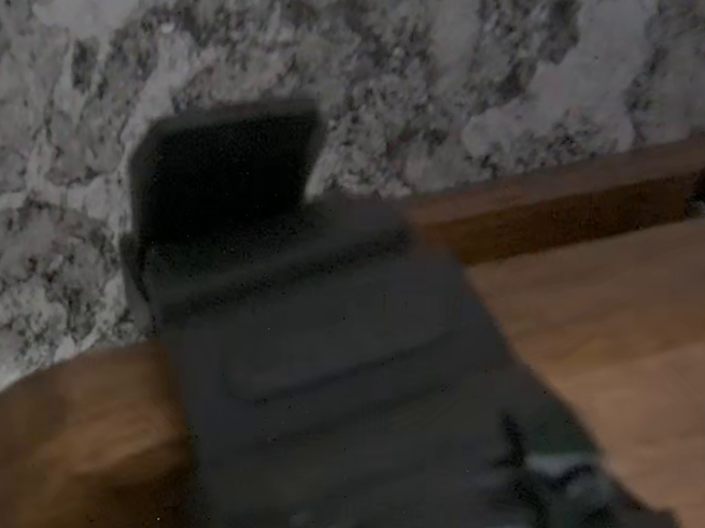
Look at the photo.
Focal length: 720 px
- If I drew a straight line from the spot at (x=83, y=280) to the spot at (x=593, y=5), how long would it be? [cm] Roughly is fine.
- Approximately 12 centimetres
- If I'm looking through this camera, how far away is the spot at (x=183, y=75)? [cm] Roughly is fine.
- Approximately 14 centimetres
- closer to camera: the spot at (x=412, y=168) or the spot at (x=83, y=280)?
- The spot at (x=83, y=280)
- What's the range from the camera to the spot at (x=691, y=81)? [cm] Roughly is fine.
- Approximately 19 centimetres
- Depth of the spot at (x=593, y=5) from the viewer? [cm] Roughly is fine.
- Approximately 18 centimetres
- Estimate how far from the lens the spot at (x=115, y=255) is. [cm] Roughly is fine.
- Approximately 14 centimetres
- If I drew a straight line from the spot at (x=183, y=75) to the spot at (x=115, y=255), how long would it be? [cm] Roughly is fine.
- Approximately 3 centimetres
